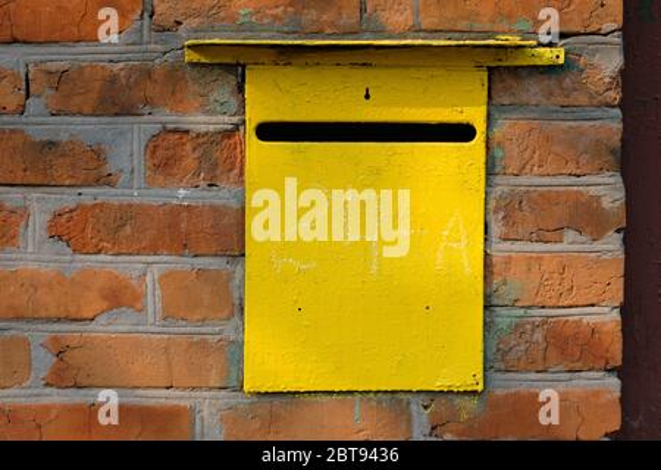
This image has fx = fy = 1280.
measured depth of the brick at pixel 134,88 = 1.49 metres
camera-to-spot at pixel 163,106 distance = 1.49 metres
the mailbox slot opening observed depth = 1.50 metres
distance the mailbox slot opening at pixel 365,131 to the brick at pixel 134,88 = 0.27 metres
